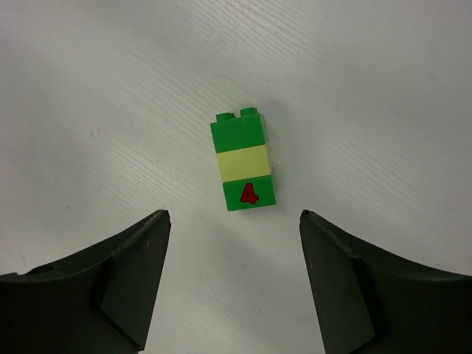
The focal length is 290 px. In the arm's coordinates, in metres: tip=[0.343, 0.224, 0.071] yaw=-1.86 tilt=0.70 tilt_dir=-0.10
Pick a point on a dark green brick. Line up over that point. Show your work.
Dark green brick: at (233, 133)
Where the gripper would land: (243, 198)
Error right in the picture ≈ -0.006 m
Error up in the picture ≈ 0.041 m
Picture right, in the arm's axes = (cos(yaw), sin(yaw)) = (cos(-1.86), sin(-1.86)) = (-0.285, -0.958)
Picture up, in the arm's axes = (-sin(yaw), cos(yaw)) = (0.958, -0.285)
Move = error right × picture right + error up × picture up = -0.006 × (-0.285, -0.958) + 0.041 × (0.958, -0.285) = (0.041, -0.006) m
Goal = tip + move = (0.343, 0.224) + (0.041, -0.006) = (0.384, 0.218) m
Distance to move = √(0.041² + (-0.006)²) = 0.041 m
Already lined up (within 0.02 m)? 0.041 ≥ 0.02, so no
